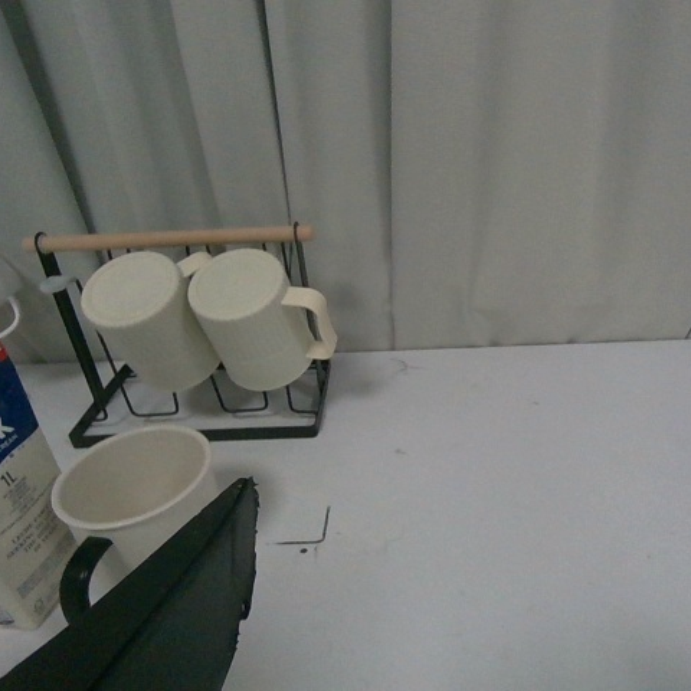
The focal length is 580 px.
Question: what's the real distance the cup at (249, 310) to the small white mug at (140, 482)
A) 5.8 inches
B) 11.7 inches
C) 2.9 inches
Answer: A

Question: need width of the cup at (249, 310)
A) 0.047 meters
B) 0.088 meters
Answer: B

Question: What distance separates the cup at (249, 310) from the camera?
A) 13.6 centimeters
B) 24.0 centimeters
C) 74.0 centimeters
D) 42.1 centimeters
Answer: D

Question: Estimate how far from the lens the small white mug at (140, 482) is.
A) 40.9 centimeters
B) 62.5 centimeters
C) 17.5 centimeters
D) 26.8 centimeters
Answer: A

